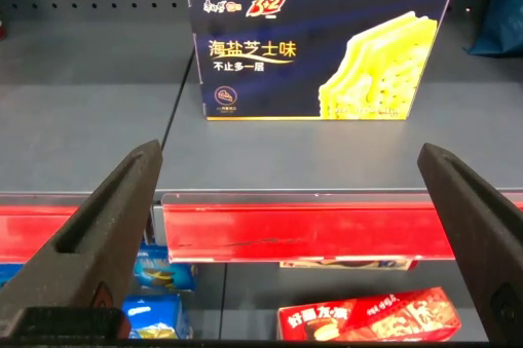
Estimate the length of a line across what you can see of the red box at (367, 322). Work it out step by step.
Real size ~ 25.6 cm
Endpoints: (279, 334), (456, 312)
Size in pixels = sqrt((456 - 279)**2 + (334 - 312)**2) = 178 px
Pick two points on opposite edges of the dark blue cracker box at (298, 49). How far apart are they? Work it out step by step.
Real size ~ 16.8 cm
Endpoints: (195, 49), (431, 49)
Size in pixels = 431 - 195 = 236 px
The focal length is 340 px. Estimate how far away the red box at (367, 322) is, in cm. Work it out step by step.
Distance from the camera = focal length * real size / size in pixels = 340 * 25.6 / 178 = 48.9 cm
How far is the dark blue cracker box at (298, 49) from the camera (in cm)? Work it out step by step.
Distance from the camera = focal length * real size / size in pixels = 340 * 16.8 / 236 = 24.2 cm
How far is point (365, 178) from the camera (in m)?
0.23
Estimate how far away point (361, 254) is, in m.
0.24
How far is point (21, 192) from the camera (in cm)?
21.8
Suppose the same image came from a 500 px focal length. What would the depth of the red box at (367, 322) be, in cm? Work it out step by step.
Distance from the camera = focal length * real size / size in pixels = 500 * 25.6 / 178 = 71.9 cm
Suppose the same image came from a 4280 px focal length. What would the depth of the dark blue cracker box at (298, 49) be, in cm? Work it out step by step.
Distance from the camera = focal length * real size / size in pixels = 4280 * 16.8 / 236 = 304.7 cm
